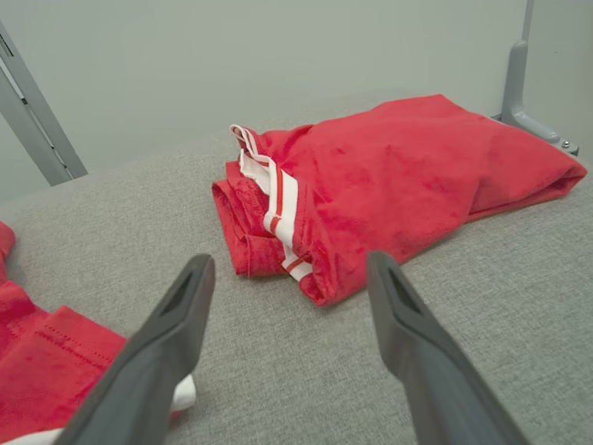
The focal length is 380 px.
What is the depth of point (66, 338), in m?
0.19
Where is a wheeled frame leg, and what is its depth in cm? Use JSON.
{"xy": [510, 103], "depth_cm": 91.9}
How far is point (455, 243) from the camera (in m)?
0.22
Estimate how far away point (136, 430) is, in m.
0.06
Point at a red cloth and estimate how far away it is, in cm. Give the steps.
Location: (408, 168)
Edge pixels: (221, 224), (584, 168)
Size in the image = sqrt((584 - 221)^2 + (224 - 168)^2) = 367 px
Physical size ≈ 23.3 cm
Distance from the camera = focal length * physical size / size in the image = 380 * 23.3 / 367 = 24.1 cm
